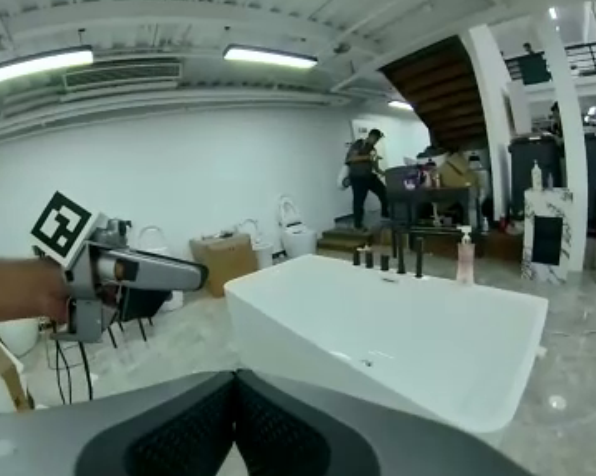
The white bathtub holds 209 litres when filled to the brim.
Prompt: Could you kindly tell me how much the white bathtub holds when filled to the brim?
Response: 209 litres

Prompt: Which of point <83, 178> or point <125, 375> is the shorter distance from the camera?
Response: point <125, 375>

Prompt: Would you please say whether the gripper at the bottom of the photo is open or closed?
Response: Closed

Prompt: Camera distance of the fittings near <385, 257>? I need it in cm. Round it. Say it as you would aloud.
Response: one hundred forty centimetres

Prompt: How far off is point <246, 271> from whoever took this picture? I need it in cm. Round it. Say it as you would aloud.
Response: two hundred ninety-four centimetres

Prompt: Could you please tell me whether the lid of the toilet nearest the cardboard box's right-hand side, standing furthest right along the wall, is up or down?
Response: Up

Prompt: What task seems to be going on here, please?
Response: Possibly handling or cleaning around a bathtub with hand-held grippers

